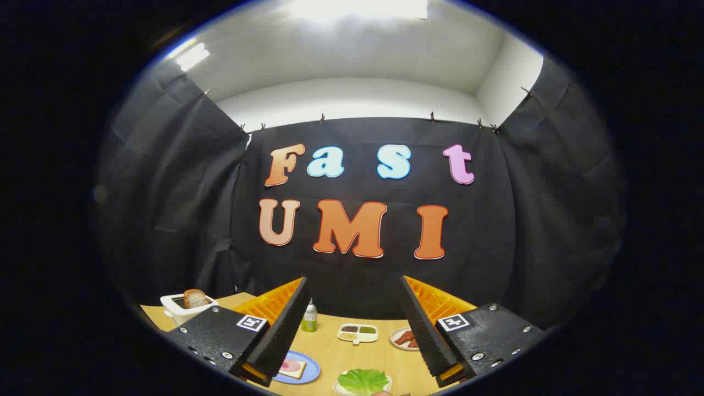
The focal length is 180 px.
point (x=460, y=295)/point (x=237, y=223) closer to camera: Point (x=460, y=295)
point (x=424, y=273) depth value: 80.8 cm
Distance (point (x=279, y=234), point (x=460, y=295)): 112.1 cm
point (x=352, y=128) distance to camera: 114.0 cm
